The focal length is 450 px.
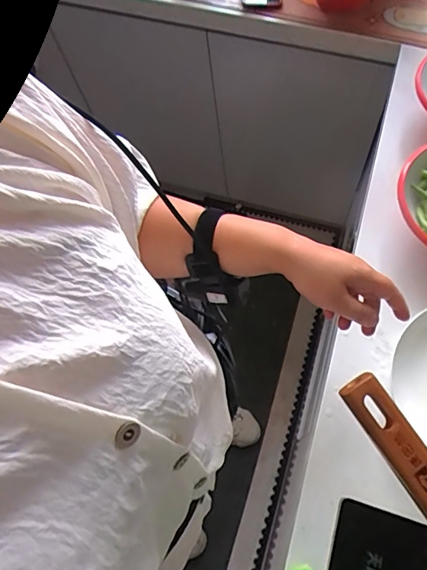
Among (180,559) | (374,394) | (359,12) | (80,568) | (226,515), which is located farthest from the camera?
(226,515)

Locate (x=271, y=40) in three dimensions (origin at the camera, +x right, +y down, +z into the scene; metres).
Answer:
(0.116, -0.495, 0.863)

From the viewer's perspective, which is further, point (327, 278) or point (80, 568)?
point (327, 278)

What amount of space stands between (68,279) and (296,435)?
1.178m

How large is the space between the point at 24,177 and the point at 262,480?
1237 millimetres

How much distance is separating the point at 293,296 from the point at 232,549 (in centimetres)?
68.3

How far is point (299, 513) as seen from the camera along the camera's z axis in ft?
1.730

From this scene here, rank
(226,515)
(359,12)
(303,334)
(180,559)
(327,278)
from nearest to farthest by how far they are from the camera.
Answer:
1. (327,278)
2. (180,559)
3. (359,12)
4. (226,515)
5. (303,334)

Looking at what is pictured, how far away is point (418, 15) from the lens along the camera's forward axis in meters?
0.782

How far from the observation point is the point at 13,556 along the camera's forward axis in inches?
8.95

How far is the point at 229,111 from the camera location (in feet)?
3.772

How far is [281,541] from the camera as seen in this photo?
1227mm

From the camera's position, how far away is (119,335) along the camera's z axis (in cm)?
27.6

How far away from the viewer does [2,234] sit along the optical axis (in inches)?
9.07

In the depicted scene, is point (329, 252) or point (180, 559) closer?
point (329, 252)

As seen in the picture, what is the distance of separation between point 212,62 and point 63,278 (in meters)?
0.908

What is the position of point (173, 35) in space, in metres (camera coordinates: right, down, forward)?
(-0.093, -0.580, 1.008)

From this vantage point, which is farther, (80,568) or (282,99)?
(282,99)

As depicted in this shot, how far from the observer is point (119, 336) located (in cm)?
27.5

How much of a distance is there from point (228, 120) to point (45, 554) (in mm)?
1103

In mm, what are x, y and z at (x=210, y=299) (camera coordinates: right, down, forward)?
(-2, 15, 528)

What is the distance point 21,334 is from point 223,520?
1.173m

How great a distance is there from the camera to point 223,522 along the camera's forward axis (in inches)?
48.95
